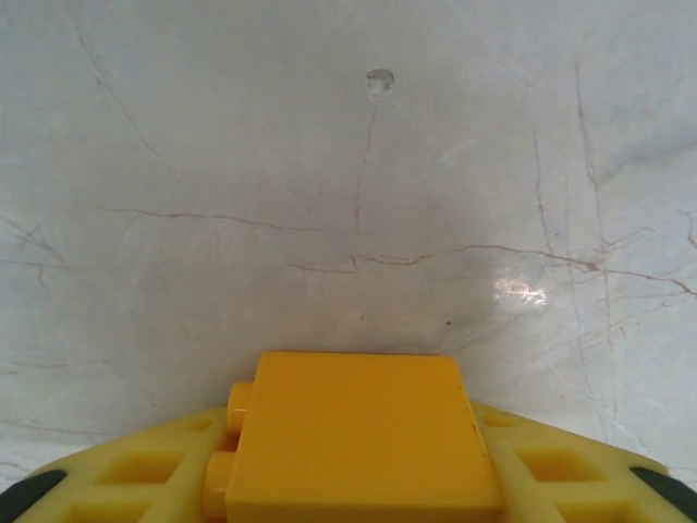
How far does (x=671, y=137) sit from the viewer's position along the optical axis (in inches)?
2.87

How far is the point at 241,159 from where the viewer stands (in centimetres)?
6.9

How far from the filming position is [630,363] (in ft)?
0.309

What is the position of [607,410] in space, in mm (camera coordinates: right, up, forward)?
(62, -35, 100)

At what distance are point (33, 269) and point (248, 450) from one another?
0.164 feet

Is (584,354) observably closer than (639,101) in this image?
No

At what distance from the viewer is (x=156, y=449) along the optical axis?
70 millimetres

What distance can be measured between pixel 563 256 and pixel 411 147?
0.037 m

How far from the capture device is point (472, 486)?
6.0 centimetres

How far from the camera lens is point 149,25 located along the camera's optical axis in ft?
0.198

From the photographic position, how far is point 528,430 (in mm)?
74

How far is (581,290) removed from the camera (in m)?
0.085

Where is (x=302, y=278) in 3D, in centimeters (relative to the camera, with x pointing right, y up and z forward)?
(-0.7, -0.3, 7.9)

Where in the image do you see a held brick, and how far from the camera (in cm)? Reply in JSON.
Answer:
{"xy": [354, 436], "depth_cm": 6.7}

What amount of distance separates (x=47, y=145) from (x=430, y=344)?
7.6 cm

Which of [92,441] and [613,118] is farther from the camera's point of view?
[92,441]

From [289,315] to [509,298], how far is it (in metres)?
0.043
